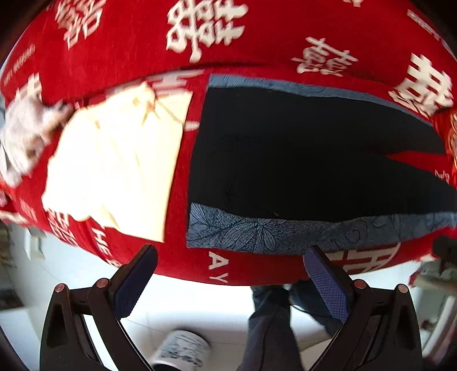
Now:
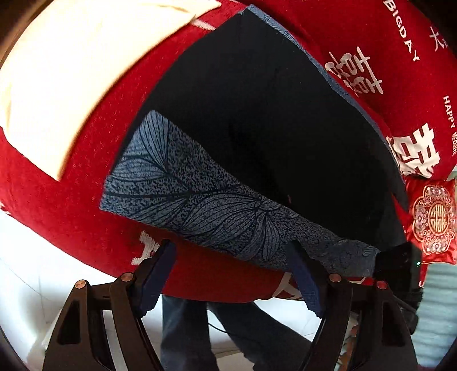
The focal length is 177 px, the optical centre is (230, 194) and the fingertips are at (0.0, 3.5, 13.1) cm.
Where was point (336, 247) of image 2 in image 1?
[332, 229]
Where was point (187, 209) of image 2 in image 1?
[221, 237]
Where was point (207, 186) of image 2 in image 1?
[228, 224]
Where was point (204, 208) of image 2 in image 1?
[228, 234]
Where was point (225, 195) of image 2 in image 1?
[237, 225]
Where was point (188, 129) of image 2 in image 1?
[209, 203]
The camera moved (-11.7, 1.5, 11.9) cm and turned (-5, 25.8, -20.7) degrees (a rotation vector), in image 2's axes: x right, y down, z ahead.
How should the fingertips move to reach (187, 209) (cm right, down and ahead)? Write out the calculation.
In image 1: (221, 237)
Lens distortion: small
Corrected for the turn = (221, 237) rotated by (5, -25.8, 20.7) degrees = (121, 204)
Parallax in x = 121 - 187 = -66 px
Pixels from centre = 121 - 230 = -109 px
Depth = (focal length · move right - pixels from centre · move ahead) / parallax = (177 · (-11.7) - (-109) · 11.9) / (-66) = (-2070.9 - (-1297.1)) / (-66) = -773.8 / (-66) = 11.7 cm
Right of the camera = (x - centre x) · depth / focal length = (187 - 230) · 11.7 / 177 = -2.8 cm
Down from the camera = (y - centre y) · depth / focal length = (209 - 194) · 11.7 / 177 = 1.0 cm
From the fingertips = (right, down, depth) - fingertips = (-2.8, 1.0, 11.7) - (0.0, 3.5, 13.1) = (-2.8, -2.5, -1.4) cm
Would the fingertips close on that exact spot? no
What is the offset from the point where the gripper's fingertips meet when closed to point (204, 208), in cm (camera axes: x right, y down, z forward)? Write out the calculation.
In image 1: (228, 234)
Lens distortion: small
Corrected for the turn = (228, 234) rotated by (5, -25.8, 20.7) degrees = (131, 203)
Parallax in x = 131 - 204 = -73 px
Pixels from centre = 131 - 230 = -99 px
Depth = (focal length · move right - pixels from centre · move ahead) / parallax = (177 · (-11.7) - (-99) · 11.9) / (-73) = (-2070.9 - (-1178.1)) / (-73) = -892.8 / (-73) = 12.2 cm
Right of the camera = (x - centre x) · depth / focal length = (204 - 230) · 12.2 / 177 = -1.8 cm
Down from the camera = (y - centre y) · depth / focal length = (208 - 194) · 12.2 / 177 = 1.0 cm
From the fingertips = (right, down, depth) - fingertips = (-1.8, 1.0, 12.2) - (0.0, 3.5, 13.1) = (-1.8, -2.5, -0.9) cm
Would the fingertips close on that exact spot? no
